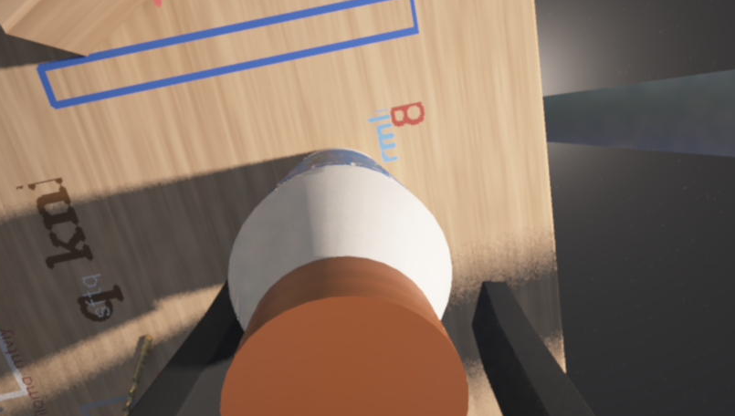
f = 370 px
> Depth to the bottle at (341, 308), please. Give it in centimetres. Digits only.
4.1
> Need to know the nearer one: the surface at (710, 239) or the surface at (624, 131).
surface at (624, 131)
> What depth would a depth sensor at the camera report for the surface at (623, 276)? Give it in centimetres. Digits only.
103.3
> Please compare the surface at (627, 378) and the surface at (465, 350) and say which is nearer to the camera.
surface at (465, 350)
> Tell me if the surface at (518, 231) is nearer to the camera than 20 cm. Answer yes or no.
yes
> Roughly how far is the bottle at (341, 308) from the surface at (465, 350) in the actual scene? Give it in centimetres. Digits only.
16.4
